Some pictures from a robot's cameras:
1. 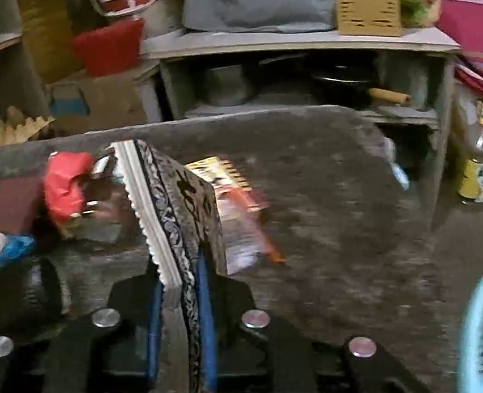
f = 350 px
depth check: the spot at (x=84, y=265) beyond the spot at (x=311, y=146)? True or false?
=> False.
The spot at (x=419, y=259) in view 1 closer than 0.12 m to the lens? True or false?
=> False.
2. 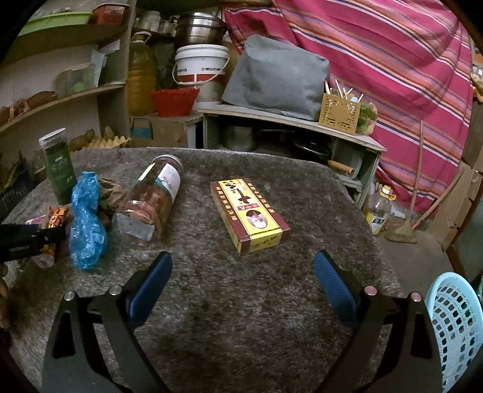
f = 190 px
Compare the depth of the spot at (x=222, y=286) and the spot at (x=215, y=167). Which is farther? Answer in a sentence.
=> Measured from the camera, the farther of the spot at (x=222, y=286) and the spot at (x=215, y=167) is the spot at (x=215, y=167).
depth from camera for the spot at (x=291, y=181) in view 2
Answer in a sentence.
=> From where the picture was taken, the spot at (x=291, y=181) in view 2 is about 0.32 m away.
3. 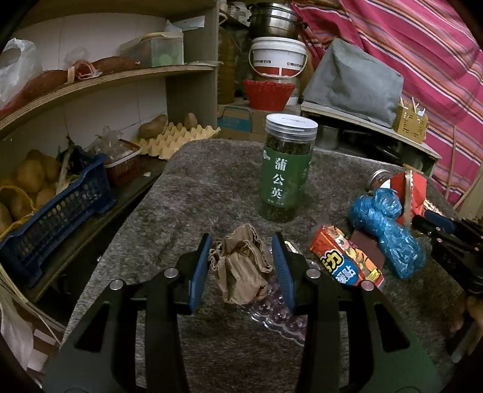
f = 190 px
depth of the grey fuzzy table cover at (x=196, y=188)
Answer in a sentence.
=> The grey fuzzy table cover at (x=196, y=188) has a depth from the camera of 0.29 m.
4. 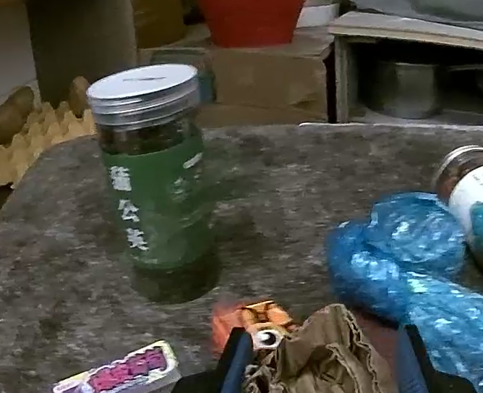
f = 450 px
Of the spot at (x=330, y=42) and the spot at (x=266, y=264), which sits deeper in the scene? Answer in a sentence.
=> Measured from the camera, the farther of the spot at (x=330, y=42) and the spot at (x=266, y=264) is the spot at (x=330, y=42).
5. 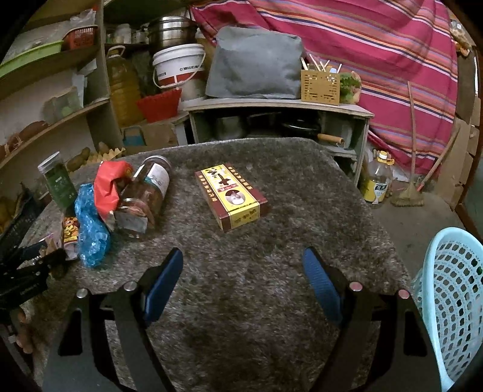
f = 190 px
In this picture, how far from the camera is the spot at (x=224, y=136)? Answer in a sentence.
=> The distance from the camera to the spot at (x=224, y=136) comes out to 0.85 m.
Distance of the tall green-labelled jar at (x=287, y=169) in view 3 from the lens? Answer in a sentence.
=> The photo places the tall green-labelled jar at (x=287, y=169) in view 3 at a depth of 0.20 m.
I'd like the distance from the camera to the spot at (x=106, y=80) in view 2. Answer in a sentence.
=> The camera sees the spot at (x=106, y=80) in view 2 at a depth of 0.57 m.
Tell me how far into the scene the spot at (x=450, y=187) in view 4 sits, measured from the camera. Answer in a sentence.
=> The z-distance from the camera to the spot at (x=450, y=187) in view 4 is 0.28 m.
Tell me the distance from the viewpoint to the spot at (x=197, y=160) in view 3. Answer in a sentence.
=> The camera sees the spot at (x=197, y=160) in view 3 at a depth of 0.36 m.
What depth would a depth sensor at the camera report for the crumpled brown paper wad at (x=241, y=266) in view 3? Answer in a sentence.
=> The z-distance from the camera to the crumpled brown paper wad at (x=241, y=266) in view 3 is 0.11 m.
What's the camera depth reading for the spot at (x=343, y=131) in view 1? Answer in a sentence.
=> From the lens, the spot at (x=343, y=131) in view 1 is about 0.45 m away.
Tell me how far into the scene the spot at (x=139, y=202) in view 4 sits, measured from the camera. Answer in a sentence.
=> The photo places the spot at (x=139, y=202) in view 4 at a depth of 0.23 m.
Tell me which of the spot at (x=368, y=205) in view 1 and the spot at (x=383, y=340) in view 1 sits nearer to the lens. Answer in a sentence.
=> Of the spot at (x=368, y=205) in view 1 and the spot at (x=383, y=340) in view 1, the camera is closer to the spot at (x=383, y=340) in view 1.
